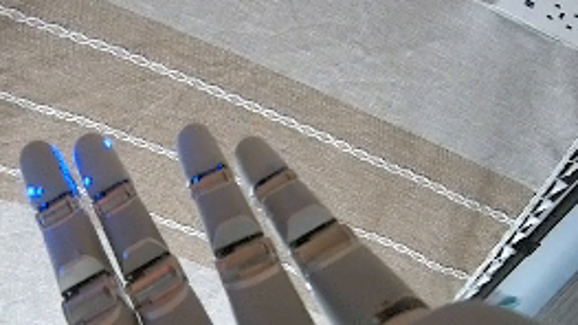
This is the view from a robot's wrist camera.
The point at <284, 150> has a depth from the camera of 815 mm.
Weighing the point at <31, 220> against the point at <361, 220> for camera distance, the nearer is the point at <31, 220>.
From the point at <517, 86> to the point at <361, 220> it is 271 mm.
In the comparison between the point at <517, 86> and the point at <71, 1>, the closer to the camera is the point at <71, 1>.
